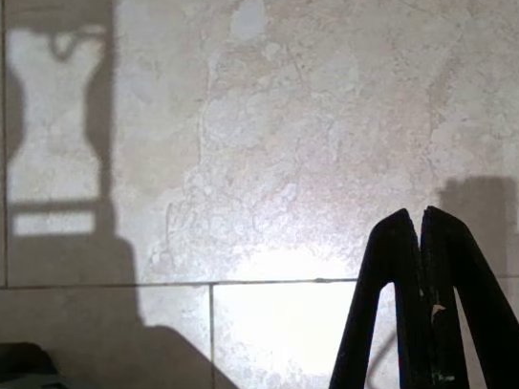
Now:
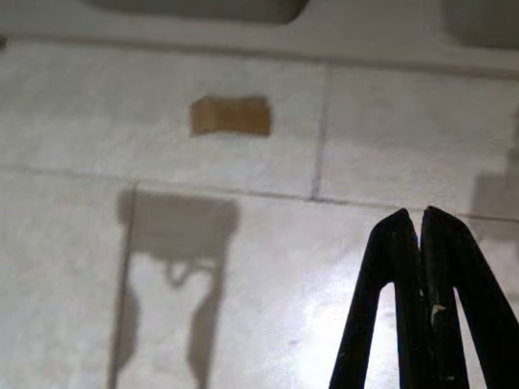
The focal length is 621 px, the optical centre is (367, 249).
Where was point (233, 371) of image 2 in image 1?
[137, 142]
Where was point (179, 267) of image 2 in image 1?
[63, 38]
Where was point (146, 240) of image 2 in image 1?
[23, 15]
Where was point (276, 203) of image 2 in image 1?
out of view
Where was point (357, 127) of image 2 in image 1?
out of view
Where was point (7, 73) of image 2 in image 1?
out of view
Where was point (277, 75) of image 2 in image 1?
out of view
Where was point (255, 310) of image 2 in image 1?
[153, 73]
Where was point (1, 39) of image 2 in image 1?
out of view
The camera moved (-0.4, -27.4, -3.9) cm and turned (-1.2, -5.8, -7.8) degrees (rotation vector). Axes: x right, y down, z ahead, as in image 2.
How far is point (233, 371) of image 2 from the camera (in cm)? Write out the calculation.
Same point in image 1: (137, 142)
Lens distortion: small
Without the rotation = (137, 142) rotated by (1.2, 5.8, 7.8) degrees = (222, 107)
Parallax in y = 107 - 371 = -264 px
Pixels from centre = 107 - 249 = -142 px
Depth = (focal length * move down - pixels from centre * move ahead) / parallax = (621 * (-27.4) - (-142) * (-3.9)) / (-264) = (-17015.4 - 553.8) / (-264) = -17569.2 / (-264) = 66.5 cm
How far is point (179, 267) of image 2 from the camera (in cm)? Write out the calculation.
Same point in image 1: (63, 38)
Lens distortion: small
Without the rotation = (63, 38) rotated by (1.2, 5.8, 7.8) degrees = (166, -2)
Parallax in y = -2 - 267 = -269 px
Pixels from centre = -2 - 249 = -251 px
Depth = (focal length * move down - pixels from centre * move ahead) / parallax = (621 * (-27.4) - (-251) * (-3.9)) / (-269) = (-17015.4 - 978.9) / (-269) = -17994.3 / (-269) = 66.9 cm
